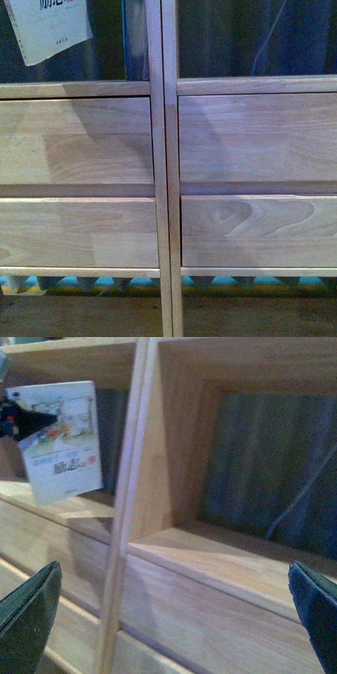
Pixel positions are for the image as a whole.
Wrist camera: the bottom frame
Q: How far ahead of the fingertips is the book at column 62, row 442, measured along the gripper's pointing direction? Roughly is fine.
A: 409mm.
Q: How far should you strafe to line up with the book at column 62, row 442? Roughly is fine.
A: Left: 165mm.
